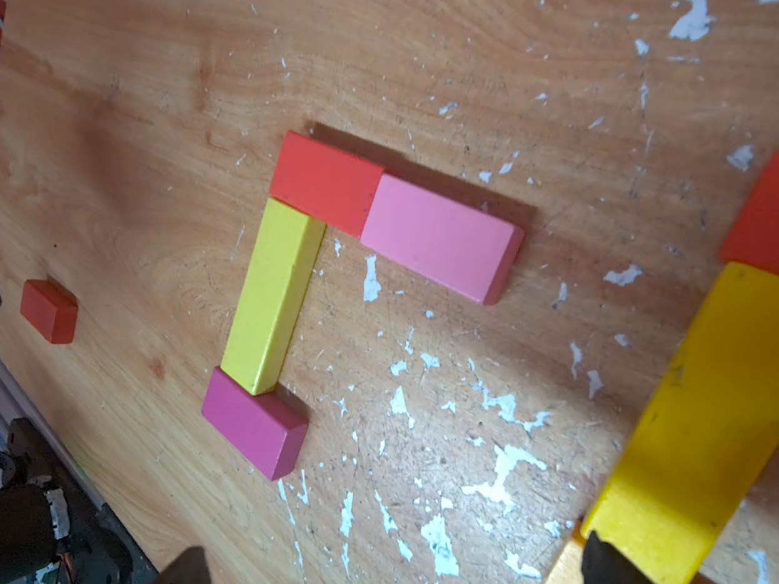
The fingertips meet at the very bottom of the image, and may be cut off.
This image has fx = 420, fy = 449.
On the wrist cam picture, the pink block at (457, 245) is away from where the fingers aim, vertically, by 0.04 m up.
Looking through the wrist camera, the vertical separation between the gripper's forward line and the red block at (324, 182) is 0.06 m up.
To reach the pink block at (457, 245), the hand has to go right.
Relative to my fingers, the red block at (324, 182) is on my left.
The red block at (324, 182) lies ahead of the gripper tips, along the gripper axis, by 0.13 m.
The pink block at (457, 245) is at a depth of 0.16 m.
